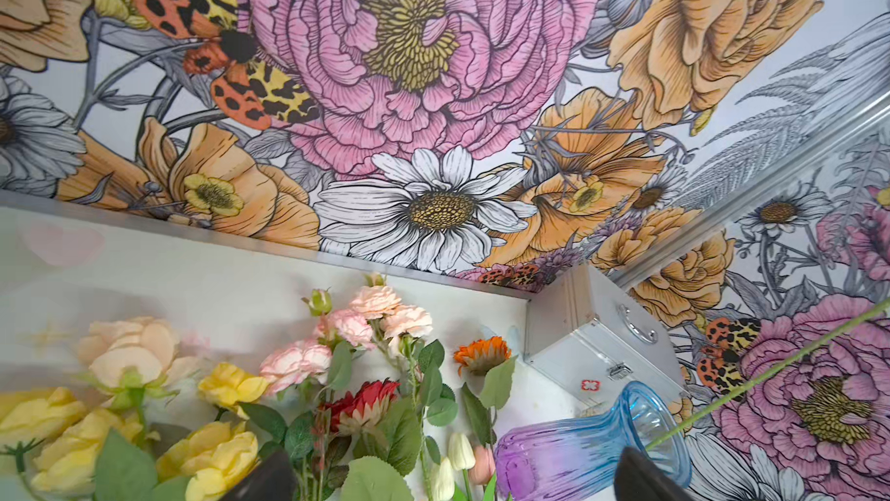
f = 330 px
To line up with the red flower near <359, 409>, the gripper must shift left.
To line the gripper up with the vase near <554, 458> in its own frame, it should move 11.8 centimeters to the right and 27.2 centimeters down.
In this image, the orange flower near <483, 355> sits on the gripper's right.
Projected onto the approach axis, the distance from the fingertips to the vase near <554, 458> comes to 20.5 centimeters.
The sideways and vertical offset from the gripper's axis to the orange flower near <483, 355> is 3.7 centimeters to the right and 22.1 centimeters down.
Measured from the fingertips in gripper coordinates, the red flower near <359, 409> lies 10.1 centimeters to the left, 17.0 centimeters down and 18.2 centimeters forward.
